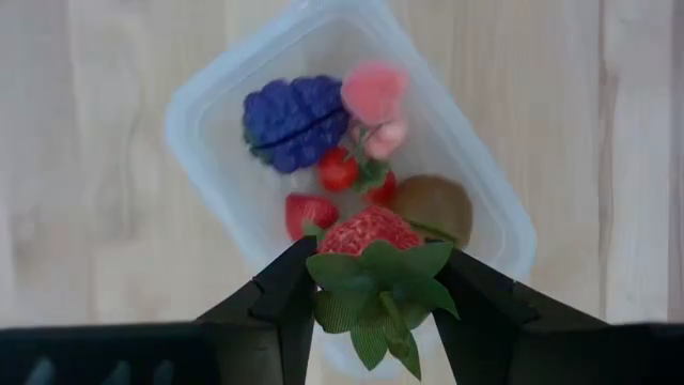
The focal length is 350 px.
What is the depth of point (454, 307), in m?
0.082
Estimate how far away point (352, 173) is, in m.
0.194
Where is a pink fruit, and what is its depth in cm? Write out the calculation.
Position in the image: (373, 91)
Edge pixels: (361, 121), (382, 62)
Span in pixels = sqrt((382 - 361)^2 + (121 - 62)^2) = 63 px
Physical span: about 2.9 cm
Distance from the camera = focal length * physical span / span in pixels = 350 * 2.9 / 63 = 16.1 cm
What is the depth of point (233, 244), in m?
0.218
